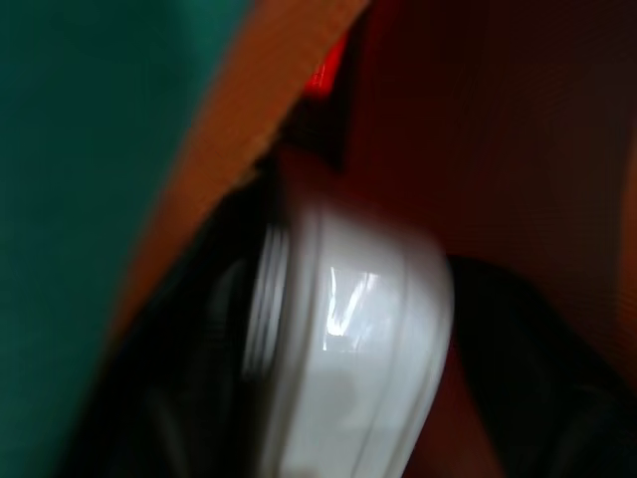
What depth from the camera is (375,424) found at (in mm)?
67

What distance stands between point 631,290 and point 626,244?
0.042ft

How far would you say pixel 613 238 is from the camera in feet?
0.23

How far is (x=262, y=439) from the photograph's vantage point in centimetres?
6.3

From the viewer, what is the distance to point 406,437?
65mm

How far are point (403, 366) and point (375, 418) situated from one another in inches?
0.40

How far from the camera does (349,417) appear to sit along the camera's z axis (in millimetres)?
67

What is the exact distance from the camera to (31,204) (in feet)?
0.24

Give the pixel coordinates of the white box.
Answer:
[348,340]

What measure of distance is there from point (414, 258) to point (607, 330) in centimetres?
3.6

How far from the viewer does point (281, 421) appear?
0.06 m

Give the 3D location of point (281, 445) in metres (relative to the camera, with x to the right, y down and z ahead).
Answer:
(-0.006, 0.033, 0.063)

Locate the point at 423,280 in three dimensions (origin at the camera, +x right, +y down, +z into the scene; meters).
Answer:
(0.019, 0.007, 0.069)

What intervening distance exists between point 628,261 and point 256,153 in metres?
0.08

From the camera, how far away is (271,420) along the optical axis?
63mm
